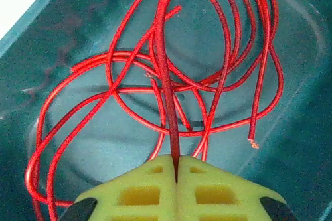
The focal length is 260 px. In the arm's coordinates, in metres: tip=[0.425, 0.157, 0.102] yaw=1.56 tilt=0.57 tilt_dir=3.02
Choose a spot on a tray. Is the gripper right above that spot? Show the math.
Tray: at (28, 13)
Spot straight below the gripper: (167, 139)
Offset right in the image ≈ -0.064 m
Offset up in the image ≈ 0.063 m
Image right, in the arm's axes = (cos(yaw), sin(yaw)) = (cos(1.56), sin(1.56)) = (0.011, 1.000)
Image up, in the arm's axes = (-sin(yaw), cos(yaw)) = (-1.000, 0.011)
Move = offset right * image right + offset up * image up = -0.064 * (0.011, 1.000) + 0.063 * (-1.000, 0.011) = (-0.064, -0.063) m
New position = tip + move = (0.425, 0.157) + (-0.064, -0.063) = (0.361, 0.094) m
Length of the move = sqrt((-0.064)^2 + (-0.063)^2) = 0.090 m
Lined up (within 0.02 m)? 0.090 >= 0.02, so no
